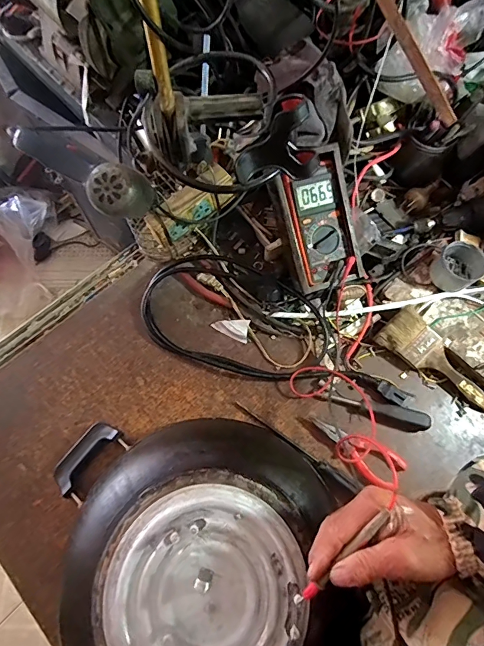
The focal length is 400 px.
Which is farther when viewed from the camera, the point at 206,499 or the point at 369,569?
the point at 206,499

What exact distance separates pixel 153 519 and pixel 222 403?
0.676 feet

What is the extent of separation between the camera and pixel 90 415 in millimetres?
588

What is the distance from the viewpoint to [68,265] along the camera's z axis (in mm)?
1603

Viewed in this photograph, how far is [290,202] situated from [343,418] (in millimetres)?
327

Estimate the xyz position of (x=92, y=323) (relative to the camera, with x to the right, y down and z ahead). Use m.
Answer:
(-0.236, 0.000, 0.640)

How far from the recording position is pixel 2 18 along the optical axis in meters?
0.823

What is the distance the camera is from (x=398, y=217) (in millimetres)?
698

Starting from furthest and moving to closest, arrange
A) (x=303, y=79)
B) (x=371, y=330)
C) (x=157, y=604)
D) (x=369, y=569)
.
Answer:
(x=371, y=330) > (x=303, y=79) > (x=157, y=604) > (x=369, y=569)

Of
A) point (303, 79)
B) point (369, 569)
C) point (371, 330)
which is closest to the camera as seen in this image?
point (369, 569)

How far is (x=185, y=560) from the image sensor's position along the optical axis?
401 millimetres

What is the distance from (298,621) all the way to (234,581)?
7.3cm

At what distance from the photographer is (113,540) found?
1.375 ft

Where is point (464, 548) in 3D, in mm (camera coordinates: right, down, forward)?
(178, 181, 325)

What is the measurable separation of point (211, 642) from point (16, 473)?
0.347 metres

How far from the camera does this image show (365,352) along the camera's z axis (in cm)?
62.8

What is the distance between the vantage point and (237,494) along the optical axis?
43.5 cm

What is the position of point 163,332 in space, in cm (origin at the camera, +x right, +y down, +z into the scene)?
(-12.2, 1.5, 63.0)

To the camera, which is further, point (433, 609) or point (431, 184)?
point (431, 184)

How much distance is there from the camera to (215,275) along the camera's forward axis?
2.131 feet

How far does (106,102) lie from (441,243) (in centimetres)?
65.7

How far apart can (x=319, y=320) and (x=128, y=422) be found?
32.2 centimetres

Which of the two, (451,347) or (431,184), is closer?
(451,347)
